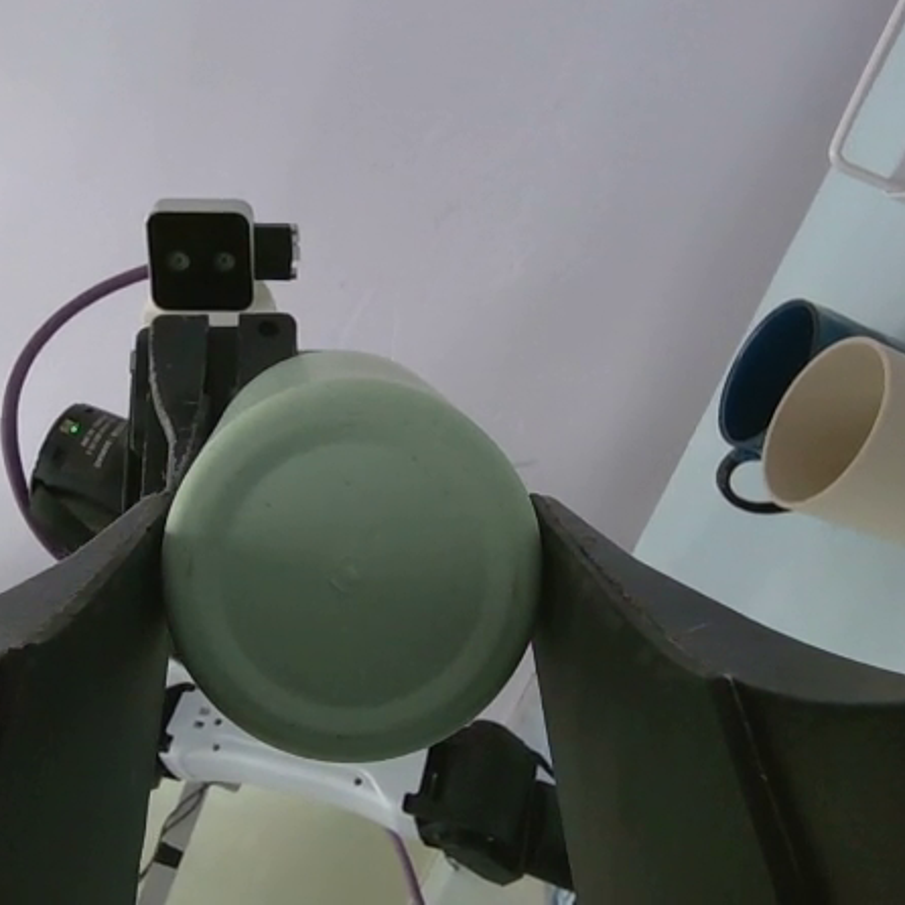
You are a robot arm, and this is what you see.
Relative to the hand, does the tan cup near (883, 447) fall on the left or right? right
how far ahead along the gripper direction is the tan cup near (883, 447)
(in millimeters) 99
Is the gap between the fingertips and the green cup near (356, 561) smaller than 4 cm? yep
